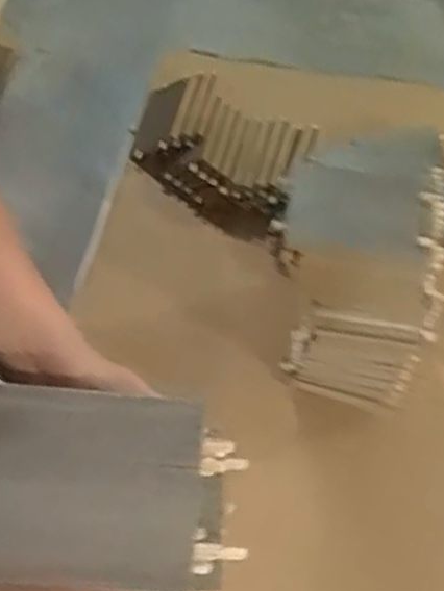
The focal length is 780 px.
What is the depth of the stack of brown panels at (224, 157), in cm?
143.9
